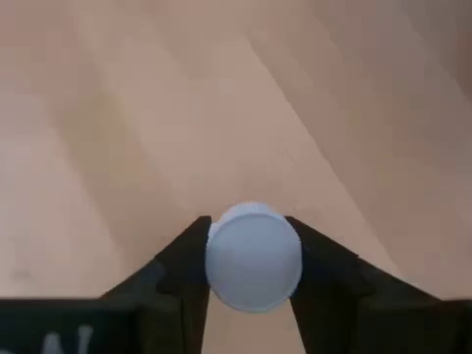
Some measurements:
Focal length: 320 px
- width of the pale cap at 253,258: 1.0 in
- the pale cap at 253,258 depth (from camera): 3.2 in
